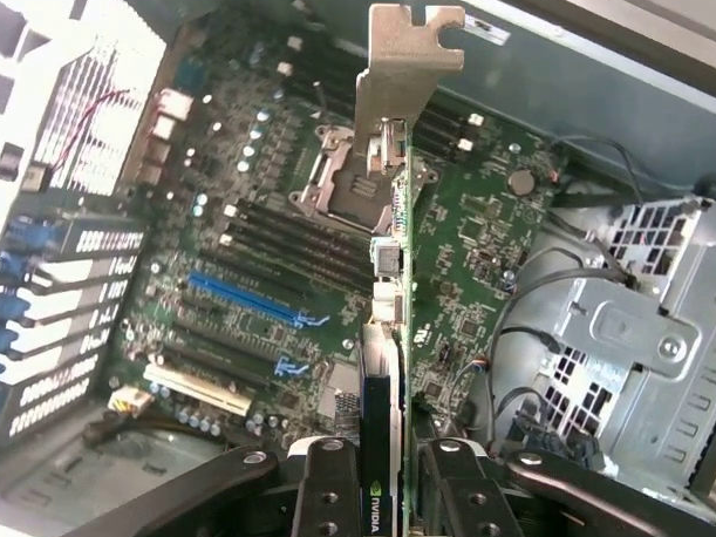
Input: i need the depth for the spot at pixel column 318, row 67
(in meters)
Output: 0.355
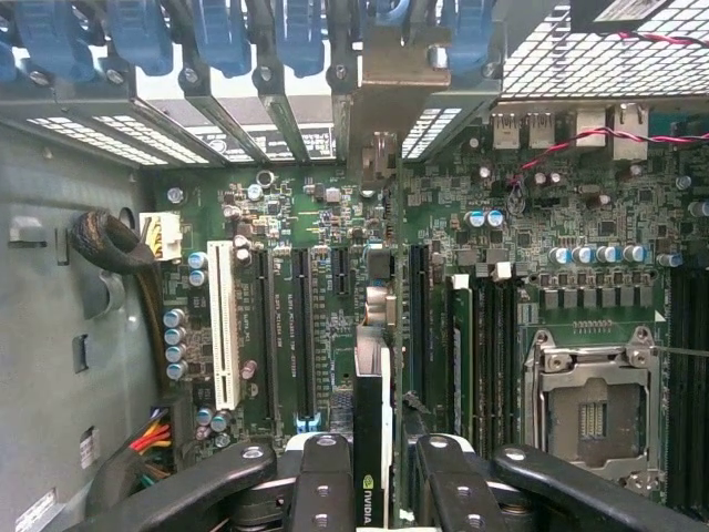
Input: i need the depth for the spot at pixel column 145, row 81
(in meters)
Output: 0.118
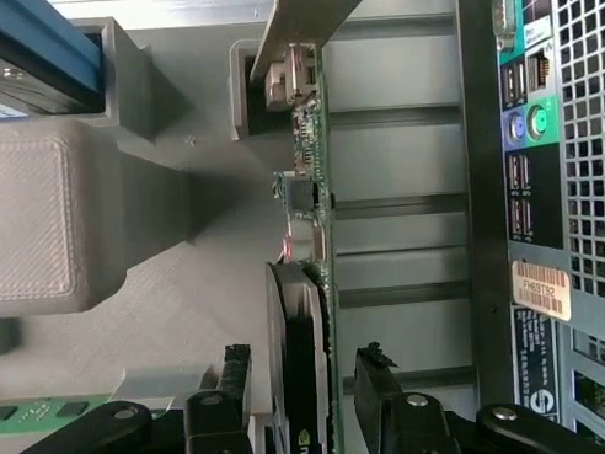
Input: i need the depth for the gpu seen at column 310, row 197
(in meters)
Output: 0.138
